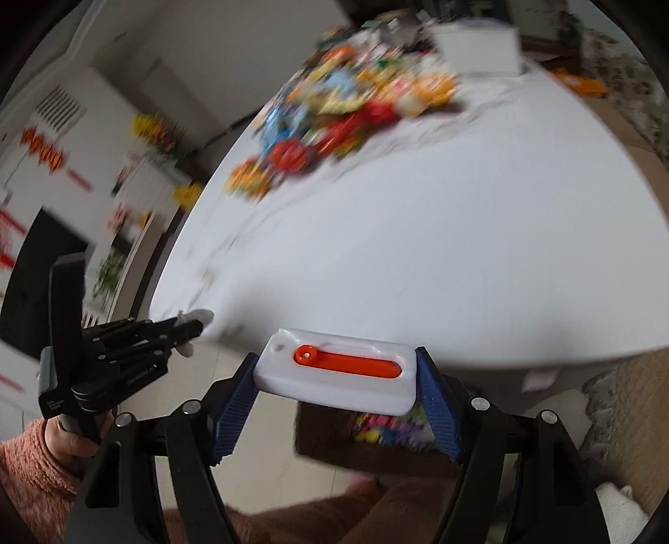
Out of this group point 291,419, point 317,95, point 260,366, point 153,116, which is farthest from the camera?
point 153,116

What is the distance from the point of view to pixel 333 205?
272 mm

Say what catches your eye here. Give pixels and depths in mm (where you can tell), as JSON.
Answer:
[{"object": "orange scoop", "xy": [340, 366], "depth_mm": 98}, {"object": "cardboard box", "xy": [375, 435], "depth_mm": 716}, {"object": "plastic glove", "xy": [196, 315], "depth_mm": 238}, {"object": "white box", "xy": [476, 47]}]

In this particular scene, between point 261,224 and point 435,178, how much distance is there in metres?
0.215

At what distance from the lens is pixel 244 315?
0.257 metres

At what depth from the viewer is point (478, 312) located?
0.161m

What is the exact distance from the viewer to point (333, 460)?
0.492m

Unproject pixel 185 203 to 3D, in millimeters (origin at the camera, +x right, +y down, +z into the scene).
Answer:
(-1616, -923, 2290)

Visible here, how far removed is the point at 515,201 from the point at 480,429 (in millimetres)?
208

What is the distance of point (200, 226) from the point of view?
1.336ft

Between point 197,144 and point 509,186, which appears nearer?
point 509,186

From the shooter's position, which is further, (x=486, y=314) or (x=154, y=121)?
(x=154, y=121)

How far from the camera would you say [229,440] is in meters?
0.069

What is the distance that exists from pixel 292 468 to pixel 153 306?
820 mm

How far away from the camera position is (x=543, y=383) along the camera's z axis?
0.406ft

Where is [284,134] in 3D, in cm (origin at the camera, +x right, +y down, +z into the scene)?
(-7.7, -22.7, 32.1)

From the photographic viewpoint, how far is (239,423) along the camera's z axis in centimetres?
7.9

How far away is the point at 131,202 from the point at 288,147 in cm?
262.0
